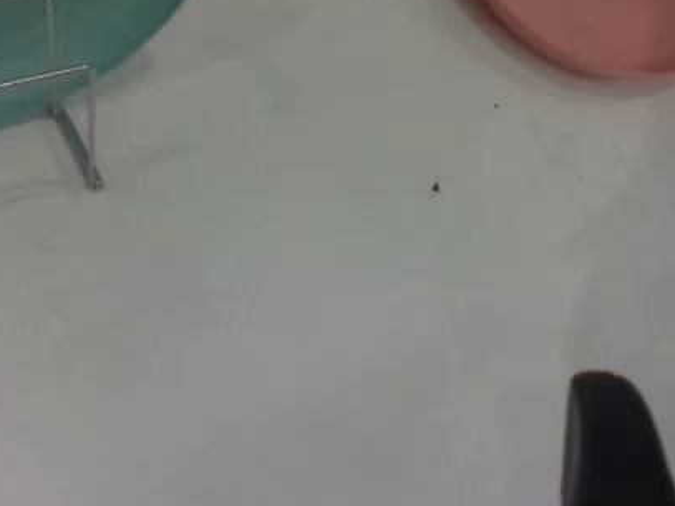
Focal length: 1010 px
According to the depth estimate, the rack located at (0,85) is 411 mm from the camera.
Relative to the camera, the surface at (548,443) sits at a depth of 482 mm.
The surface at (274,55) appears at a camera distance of 514 mm.
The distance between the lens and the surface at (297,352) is 458 mm.
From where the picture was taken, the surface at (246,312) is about 457 mm away.
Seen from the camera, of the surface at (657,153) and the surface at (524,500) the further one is the surface at (657,153).
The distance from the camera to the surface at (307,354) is 459 mm.
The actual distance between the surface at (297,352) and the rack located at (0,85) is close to 166 mm.
